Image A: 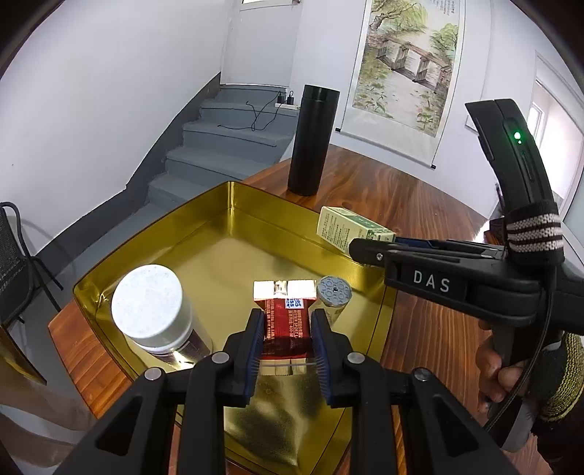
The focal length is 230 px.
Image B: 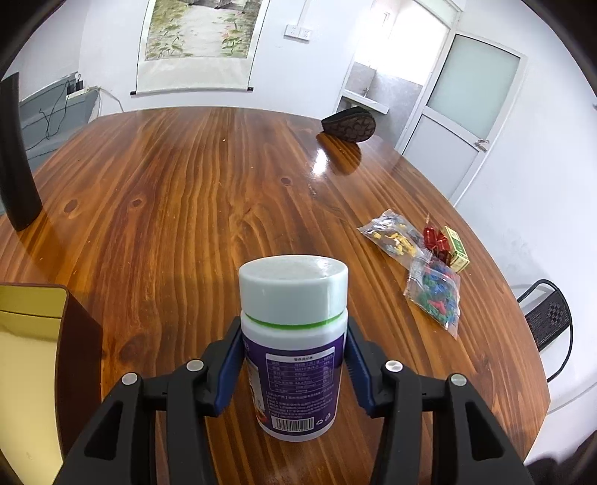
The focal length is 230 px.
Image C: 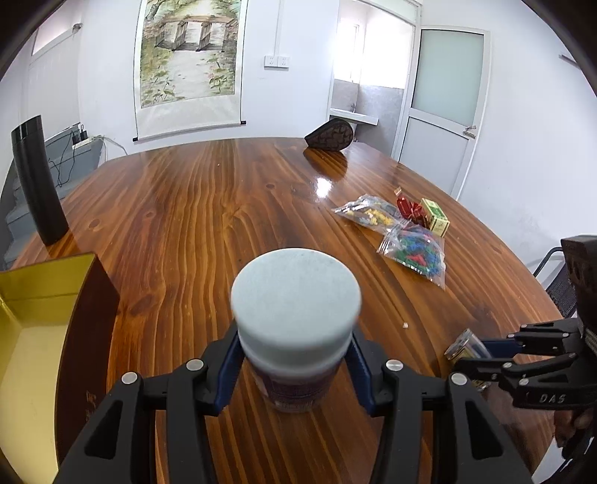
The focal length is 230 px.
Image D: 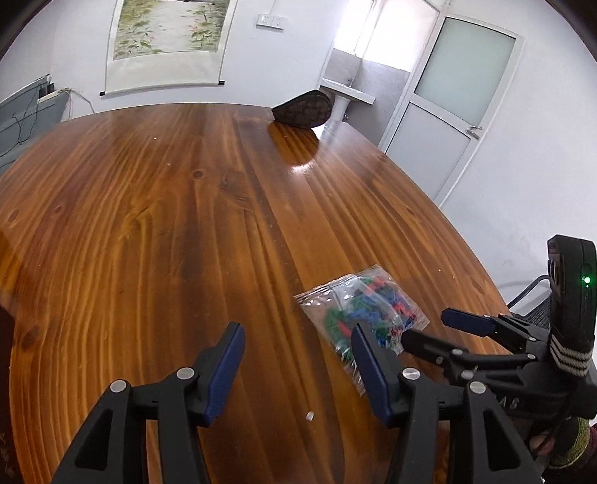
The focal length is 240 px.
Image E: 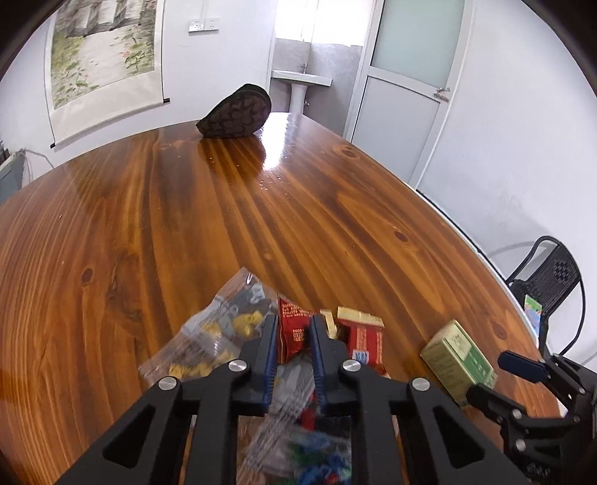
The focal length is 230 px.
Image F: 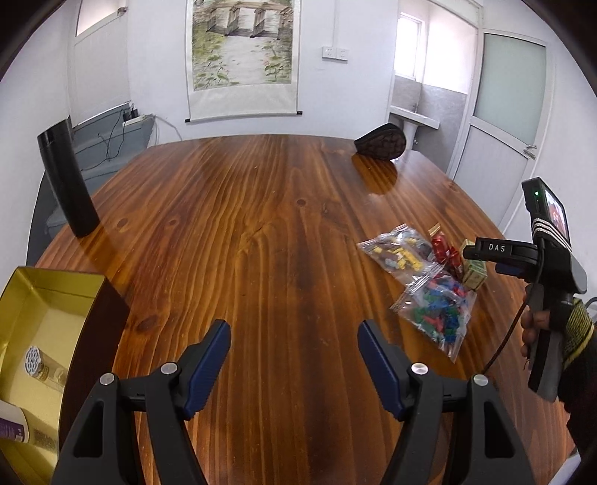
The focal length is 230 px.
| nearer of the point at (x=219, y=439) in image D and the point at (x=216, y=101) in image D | point at (x=219, y=439) in image D |
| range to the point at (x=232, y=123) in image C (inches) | 52.0 |
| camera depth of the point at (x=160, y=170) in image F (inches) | 18.0 |
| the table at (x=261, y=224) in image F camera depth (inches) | 12.3 |
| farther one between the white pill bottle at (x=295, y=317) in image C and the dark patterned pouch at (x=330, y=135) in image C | dark patterned pouch |
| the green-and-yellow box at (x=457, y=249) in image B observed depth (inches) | 11.0 |
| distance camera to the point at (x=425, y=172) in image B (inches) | 63.7 |
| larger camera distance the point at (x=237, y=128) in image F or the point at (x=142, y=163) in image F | point at (x=237, y=128) in image F |
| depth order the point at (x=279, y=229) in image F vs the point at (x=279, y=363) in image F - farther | point at (x=279, y=229) in image F |
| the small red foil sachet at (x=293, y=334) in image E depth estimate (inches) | 4.7 |
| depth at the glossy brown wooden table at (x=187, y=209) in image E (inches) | 9.1 |
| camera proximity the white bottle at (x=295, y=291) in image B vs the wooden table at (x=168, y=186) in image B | white bottle |
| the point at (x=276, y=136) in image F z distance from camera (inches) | 24.8 |
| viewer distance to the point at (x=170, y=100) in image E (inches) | 36.6 |
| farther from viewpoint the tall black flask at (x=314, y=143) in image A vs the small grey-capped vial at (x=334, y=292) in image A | tall black flask |
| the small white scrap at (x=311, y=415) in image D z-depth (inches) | 5.2 |
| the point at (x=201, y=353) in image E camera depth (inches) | 5.2 |
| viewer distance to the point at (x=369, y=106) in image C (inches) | 81.3 |
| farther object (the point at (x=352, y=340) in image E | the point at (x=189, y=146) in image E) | point at (x=189, y=146) in image E |
